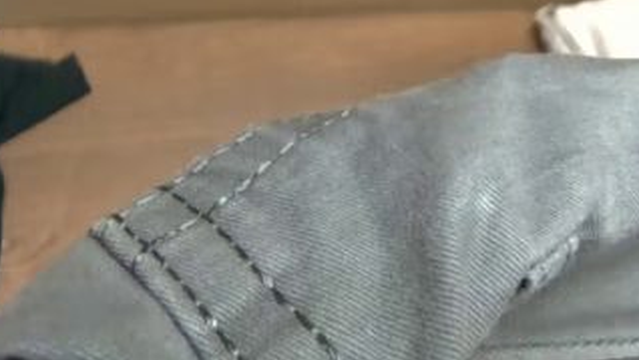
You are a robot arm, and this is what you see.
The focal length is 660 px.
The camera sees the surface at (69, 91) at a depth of 69.5cm.
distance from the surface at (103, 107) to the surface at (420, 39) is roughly 39.0cm
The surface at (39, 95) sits 68.2cm from the camera.
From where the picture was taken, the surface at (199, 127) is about 70.6cm away.
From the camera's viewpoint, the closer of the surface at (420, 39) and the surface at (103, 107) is the surface at (103, 107).
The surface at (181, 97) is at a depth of 71.9cm.
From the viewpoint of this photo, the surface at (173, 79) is 72.9cm away.
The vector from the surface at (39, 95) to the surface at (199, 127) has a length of 16.5cm.
